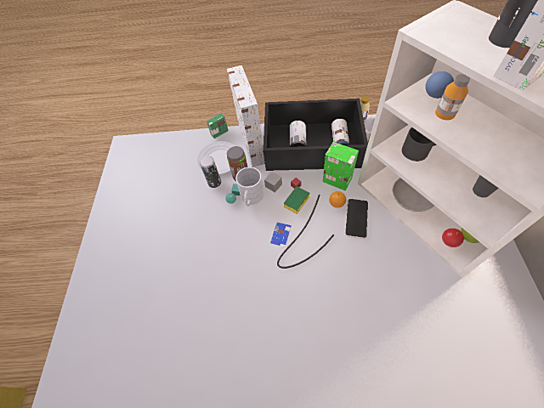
(1) What's farther from the viewpoint: the box at (247, 115) or the point at (470, 230)?
Solution: the box at (247, 115)
(2) Is the point at (22, 358) further away from the camera than the card at (280, 234)? Write 1 for yes and 0 for no.
Solution: 1
(3) Need depth of the point at (299, 128) from the camera. No need to be exact.
Solution: about 51 in
(4) Is the point at (377, 201) further away from the camera than the point at (463, 48)? Write 1 for yes and 0 for no.
Solution: 1
(5) In terms of depth, which comes first from the camera: the point at (517, 117) or the point at (392, 183)?
Solution: the point at (517, 117)
